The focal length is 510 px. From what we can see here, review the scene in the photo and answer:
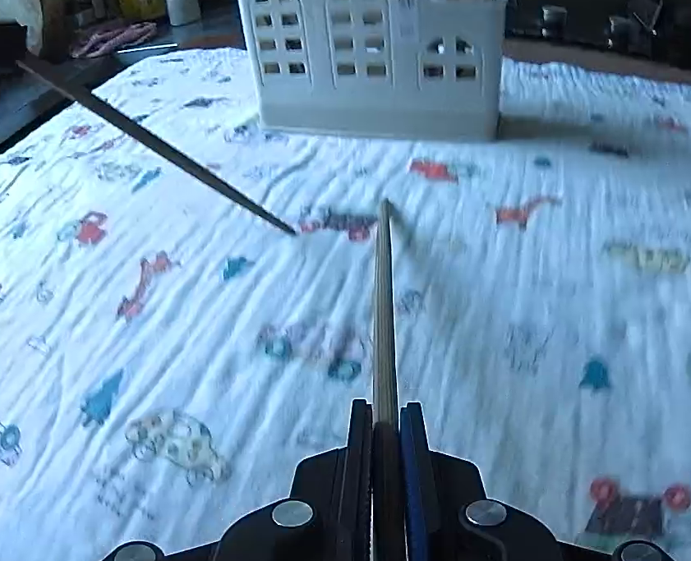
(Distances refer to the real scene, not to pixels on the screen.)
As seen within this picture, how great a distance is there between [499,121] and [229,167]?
0.211 m

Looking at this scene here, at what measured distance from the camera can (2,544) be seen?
151mm

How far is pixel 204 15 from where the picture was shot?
3.032 ft

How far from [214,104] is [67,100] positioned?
478 mm

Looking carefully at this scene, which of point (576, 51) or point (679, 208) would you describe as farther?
point (576, 51)

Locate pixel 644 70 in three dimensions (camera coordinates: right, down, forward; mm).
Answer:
(362, -262, 504)

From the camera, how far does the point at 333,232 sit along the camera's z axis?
0.913 feet

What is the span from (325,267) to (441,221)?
7.1 cm

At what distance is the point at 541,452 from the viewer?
168 millimetres

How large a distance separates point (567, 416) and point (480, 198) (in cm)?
15.0

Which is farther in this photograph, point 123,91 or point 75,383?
point 123,91

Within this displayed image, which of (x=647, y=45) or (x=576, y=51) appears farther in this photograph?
(x=647, y=45)

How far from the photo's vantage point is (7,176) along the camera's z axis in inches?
15.97

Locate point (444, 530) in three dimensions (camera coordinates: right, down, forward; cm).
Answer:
(1.6, 4.2, 7.7)

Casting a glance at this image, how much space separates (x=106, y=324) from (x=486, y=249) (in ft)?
0.661

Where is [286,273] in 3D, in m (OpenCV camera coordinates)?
(-0.030, -0.004, 0.256)

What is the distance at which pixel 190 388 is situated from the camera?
8.13 inches

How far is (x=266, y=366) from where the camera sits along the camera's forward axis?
211mm

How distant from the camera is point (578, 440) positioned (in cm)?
16.9

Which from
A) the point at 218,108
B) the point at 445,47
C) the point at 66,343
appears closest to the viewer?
the point at 66,343

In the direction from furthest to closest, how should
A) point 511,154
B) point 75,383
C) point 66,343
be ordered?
point 511,154
point 66,343
point 75,383

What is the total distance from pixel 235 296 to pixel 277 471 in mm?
100

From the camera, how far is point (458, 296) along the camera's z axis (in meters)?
0.233
